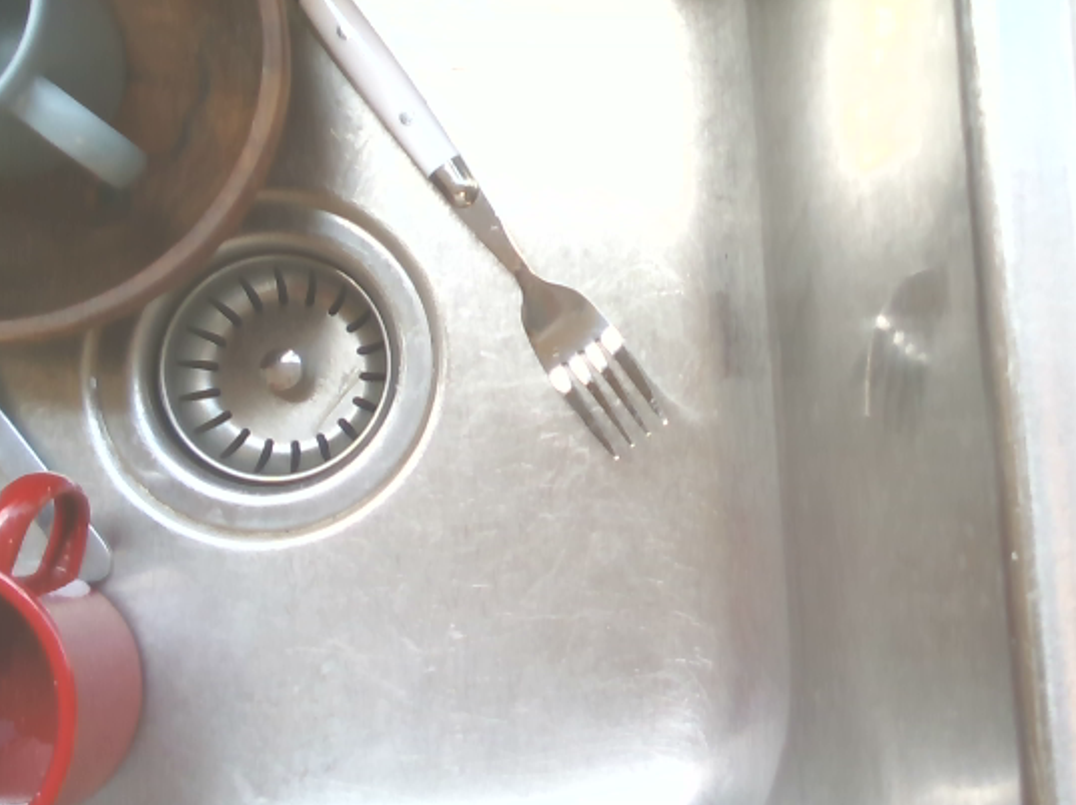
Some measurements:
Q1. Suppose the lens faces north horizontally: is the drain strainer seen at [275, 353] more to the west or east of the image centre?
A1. West.

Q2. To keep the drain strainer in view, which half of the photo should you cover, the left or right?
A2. Right.

